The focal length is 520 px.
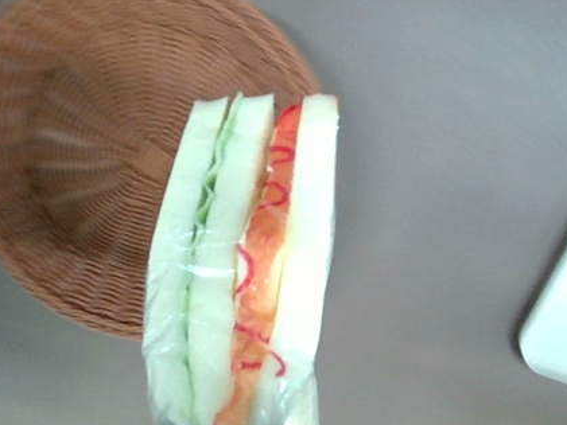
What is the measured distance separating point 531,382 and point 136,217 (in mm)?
413

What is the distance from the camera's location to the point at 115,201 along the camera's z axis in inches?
17.96

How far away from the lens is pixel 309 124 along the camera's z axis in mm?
174

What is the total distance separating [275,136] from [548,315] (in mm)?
420

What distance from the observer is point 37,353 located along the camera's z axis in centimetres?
52.2

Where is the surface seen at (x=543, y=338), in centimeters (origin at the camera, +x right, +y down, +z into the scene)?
(25.0, 12.1, 49.0)

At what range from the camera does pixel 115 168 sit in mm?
449

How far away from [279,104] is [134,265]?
0.643 feet

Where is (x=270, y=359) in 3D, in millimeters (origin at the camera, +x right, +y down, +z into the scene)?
(-3, 36, 125)

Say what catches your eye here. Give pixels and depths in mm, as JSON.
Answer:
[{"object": "sandwich", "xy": [245, 305], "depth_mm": 131}]

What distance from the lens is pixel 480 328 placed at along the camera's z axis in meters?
0.492

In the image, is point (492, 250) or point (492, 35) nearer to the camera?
point (492, 35)

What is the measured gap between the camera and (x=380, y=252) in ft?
1.557

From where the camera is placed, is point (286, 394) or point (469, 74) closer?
point (286, 394)

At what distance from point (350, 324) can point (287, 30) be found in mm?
272

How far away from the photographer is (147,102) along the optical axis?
16.92 inches

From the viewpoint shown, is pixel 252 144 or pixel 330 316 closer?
pixel 252 144

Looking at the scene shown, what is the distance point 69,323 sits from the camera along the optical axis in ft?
1.674
